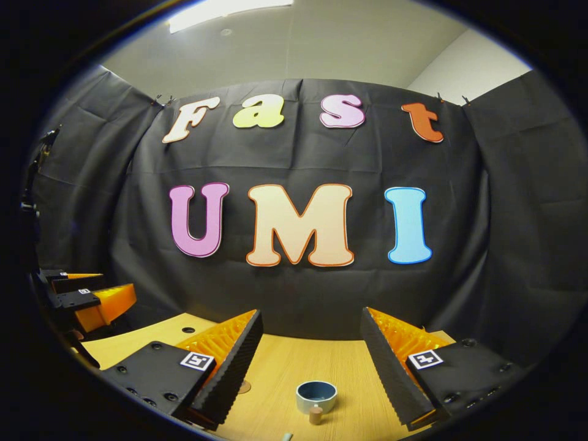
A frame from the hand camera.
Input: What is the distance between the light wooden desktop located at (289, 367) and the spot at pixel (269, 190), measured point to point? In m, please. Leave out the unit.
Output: 0.647
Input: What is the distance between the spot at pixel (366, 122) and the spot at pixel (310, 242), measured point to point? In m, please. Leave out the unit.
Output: 0.579
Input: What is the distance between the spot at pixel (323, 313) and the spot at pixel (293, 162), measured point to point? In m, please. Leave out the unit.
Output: 0.617
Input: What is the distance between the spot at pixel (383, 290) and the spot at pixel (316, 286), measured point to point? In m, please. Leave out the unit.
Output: 0.235
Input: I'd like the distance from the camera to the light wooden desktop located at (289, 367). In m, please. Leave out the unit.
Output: 0.409
